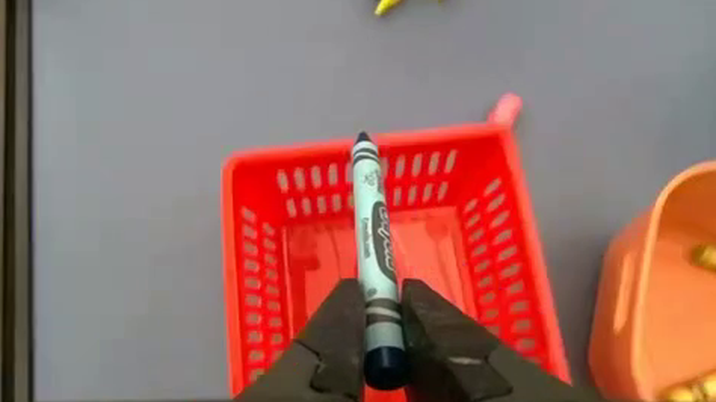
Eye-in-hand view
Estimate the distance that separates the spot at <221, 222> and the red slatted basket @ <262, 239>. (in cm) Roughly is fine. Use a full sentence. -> The spot at <221, 222> and the red slatted basket @ <262, 239> sit about 4 cm from each other.
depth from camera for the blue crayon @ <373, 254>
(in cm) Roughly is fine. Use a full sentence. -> The blue crayon @ <373, 254> is at a depth of 11 cm.
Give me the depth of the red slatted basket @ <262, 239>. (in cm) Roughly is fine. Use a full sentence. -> The red slatted basket @ <262, 239> has a depth from the camera of 21 cm.
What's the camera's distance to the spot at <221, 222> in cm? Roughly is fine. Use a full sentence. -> Looking through the camera, the spot at <221, 222> is about 24 cm away.
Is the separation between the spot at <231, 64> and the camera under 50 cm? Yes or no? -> Yes
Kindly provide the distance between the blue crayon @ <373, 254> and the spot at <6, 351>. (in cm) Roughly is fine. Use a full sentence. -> The spot at <6, 351> lies at a distance from the blue crayon @ <373, 254> of about 21 cm.
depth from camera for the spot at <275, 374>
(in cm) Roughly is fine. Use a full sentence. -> The distance between the lens and the spot at <275, 374> is 6 cm.
